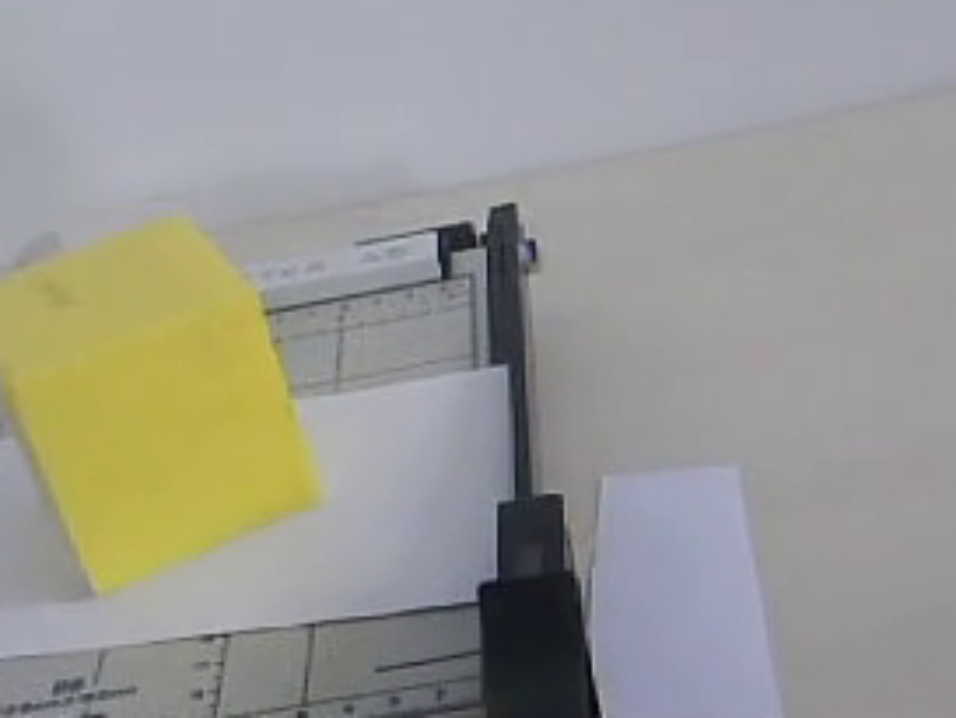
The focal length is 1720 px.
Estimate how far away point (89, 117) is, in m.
0.645
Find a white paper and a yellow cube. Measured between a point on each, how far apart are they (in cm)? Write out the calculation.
White paper: at (372, 509), depth ≈ 42.2 cm
Yellow cube: at (141, 404), depth ≈ 39.5 cm
Offset in the image plane ≈ 5.6 cm
Depth offset = 42.2 - 39.5 = 2.7 cm
Distance = sqrt(offset in the image plane^2 + depth offset^2) = sqrt(5.6^2 + 2.7^2) = 6.2 cm
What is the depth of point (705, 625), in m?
0.421
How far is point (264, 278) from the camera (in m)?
0.518
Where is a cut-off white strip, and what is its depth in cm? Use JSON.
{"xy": [681, 597], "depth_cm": 43.2}
